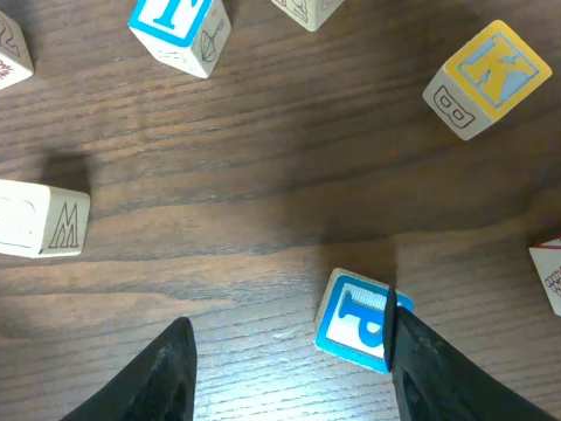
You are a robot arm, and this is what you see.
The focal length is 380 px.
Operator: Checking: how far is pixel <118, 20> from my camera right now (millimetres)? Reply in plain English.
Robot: Maybe 191 millimeters.
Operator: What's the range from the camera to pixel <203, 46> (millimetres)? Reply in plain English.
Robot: Looks like 165 millimeters.
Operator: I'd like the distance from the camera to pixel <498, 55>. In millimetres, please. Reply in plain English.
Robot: 143 millimeters, roughly.
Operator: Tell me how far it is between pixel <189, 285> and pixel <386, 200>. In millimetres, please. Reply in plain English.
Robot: ~99 millimeters
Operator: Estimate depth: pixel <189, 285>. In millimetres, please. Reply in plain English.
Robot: Around 177 millimeters.
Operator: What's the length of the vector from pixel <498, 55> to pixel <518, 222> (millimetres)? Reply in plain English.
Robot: Estimated: 72 millimeters.
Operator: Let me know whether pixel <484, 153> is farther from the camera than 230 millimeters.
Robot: No.
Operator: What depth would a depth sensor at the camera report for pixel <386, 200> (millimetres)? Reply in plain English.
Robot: Depth: 173 millimeters.
